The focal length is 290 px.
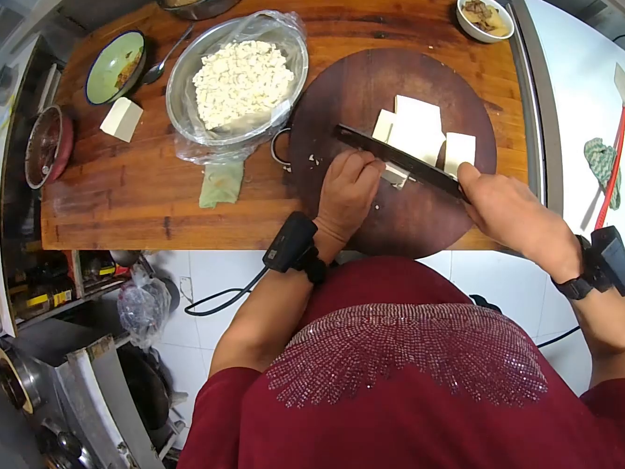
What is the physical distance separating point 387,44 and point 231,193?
39.3 cm

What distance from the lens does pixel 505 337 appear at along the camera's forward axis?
17.0 cm

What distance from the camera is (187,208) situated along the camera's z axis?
49.7cm

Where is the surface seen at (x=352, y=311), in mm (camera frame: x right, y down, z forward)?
(31, 61, 222)

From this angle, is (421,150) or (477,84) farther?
(477,84)

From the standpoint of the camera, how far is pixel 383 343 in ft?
0.592

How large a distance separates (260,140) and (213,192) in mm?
117

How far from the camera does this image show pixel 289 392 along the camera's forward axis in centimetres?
17.0

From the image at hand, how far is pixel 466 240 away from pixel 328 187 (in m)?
0.236

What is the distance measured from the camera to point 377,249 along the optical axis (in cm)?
42.1

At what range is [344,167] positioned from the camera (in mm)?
345

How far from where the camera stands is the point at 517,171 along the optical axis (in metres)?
0.430

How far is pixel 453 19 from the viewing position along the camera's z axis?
417 mm

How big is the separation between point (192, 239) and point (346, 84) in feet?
1.224

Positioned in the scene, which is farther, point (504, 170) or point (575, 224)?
point (504, 170)

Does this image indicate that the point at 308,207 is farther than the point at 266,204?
No

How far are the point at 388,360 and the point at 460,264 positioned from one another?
45.43 inches

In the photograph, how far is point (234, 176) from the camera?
0.453 meters

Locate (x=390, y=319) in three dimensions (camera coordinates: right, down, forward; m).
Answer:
(0.058, 0.063, 0.203)

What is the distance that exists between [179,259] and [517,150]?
1.397 meters

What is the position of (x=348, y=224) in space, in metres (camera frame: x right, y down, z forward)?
(0.046, -0.012, 0.366)
